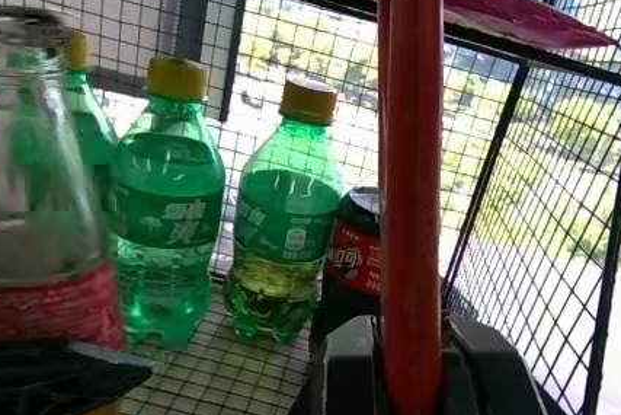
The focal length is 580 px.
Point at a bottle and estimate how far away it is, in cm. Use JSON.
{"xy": [290, 182], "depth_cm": 32.3}
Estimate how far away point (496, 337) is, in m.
0.079
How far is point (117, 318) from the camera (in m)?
0.207
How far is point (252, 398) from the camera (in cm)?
33.0
